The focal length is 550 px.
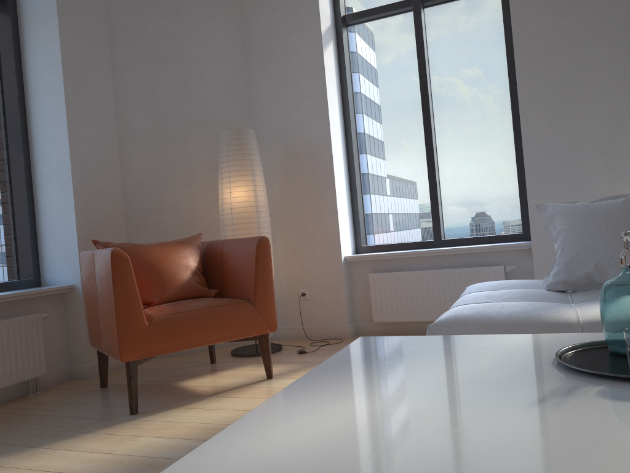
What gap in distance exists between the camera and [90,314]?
297 cm

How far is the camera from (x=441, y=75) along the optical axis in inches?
164

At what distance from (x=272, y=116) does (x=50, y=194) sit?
167 centimetres

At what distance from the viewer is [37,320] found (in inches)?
125

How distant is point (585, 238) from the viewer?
2.36 metres

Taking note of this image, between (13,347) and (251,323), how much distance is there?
134 cm

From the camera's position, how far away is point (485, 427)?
0.83 meters

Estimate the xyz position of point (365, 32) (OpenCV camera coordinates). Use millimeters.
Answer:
(407, -1634, 4371)

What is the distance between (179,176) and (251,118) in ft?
2.40

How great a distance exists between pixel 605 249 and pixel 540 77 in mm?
1609

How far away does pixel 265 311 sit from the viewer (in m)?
2.99

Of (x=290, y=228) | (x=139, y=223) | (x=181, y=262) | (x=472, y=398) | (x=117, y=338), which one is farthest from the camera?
(x=290, y=228)

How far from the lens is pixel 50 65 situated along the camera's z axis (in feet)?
11.4

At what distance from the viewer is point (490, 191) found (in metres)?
4.05

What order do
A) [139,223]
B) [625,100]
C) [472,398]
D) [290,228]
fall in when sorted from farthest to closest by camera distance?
[290,228]
[139,223]
[625,100]
[472,398]

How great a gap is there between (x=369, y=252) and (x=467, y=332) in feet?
7.83

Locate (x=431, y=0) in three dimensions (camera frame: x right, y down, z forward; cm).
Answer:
(88, -178, 411)

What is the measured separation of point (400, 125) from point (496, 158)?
0.78 meters

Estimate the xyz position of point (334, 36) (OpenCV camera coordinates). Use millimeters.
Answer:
(152, -1570, 4289)

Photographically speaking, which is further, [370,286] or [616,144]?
[370,286]

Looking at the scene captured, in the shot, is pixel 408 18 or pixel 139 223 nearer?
pixel 139 223

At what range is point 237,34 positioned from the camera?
424 cm

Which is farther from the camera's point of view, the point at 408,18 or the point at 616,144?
the point at 408,18
